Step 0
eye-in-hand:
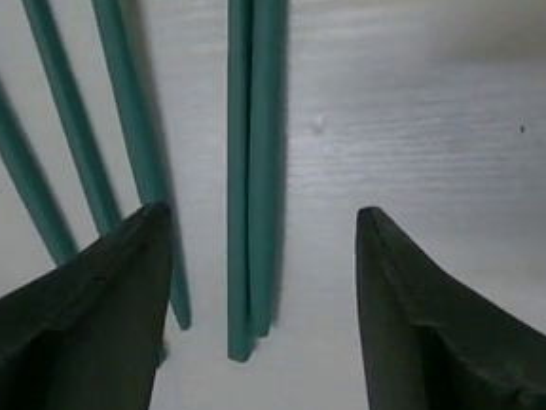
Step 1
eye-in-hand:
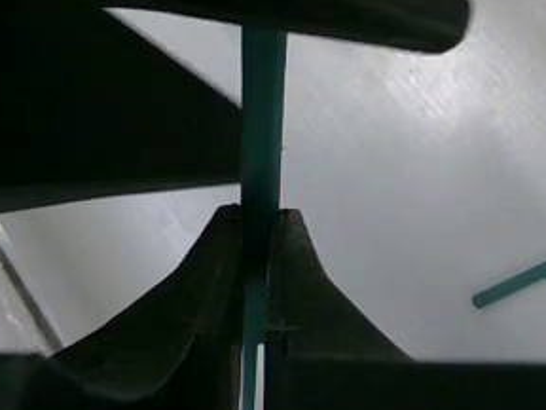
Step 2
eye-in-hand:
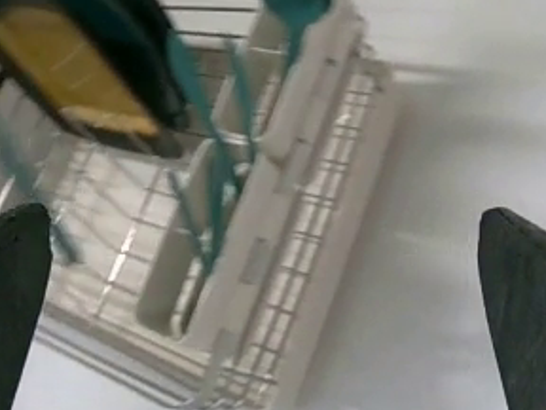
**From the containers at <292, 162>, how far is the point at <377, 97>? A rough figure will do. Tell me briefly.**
It's about 12 centimetres.

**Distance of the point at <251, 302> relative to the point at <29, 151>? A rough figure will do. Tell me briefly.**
They're about 40 centimetres apart.

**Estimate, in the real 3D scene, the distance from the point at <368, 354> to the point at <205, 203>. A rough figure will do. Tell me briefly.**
Straight line: 18 centimetres.

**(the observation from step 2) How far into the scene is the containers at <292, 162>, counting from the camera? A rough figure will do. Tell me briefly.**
I'd say 49 centimetres.

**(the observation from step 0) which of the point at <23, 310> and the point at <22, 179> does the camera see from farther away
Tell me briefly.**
It would be the point at <22, 179>.

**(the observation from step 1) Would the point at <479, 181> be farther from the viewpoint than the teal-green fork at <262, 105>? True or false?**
true

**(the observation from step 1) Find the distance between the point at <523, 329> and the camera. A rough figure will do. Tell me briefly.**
The depth is 36 centimetres.

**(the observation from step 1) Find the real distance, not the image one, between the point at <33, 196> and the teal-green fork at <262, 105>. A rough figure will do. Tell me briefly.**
Looks like 4 centimetres.

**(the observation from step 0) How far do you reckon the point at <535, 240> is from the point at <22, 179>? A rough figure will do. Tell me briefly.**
Somewhere around 15 centimetres.

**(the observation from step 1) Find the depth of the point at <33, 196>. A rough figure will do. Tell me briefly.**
Estimated at 13 centimetres.

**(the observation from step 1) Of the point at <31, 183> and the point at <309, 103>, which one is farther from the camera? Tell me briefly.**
The point at <309, 103>.

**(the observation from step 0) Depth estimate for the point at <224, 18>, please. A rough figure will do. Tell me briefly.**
About 19 centimetres from the camera.

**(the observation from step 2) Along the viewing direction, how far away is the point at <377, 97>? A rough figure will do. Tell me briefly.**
I'd estimate 58 centimetres.

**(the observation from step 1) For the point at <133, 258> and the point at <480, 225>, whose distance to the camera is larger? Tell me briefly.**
the point at <133, 258>

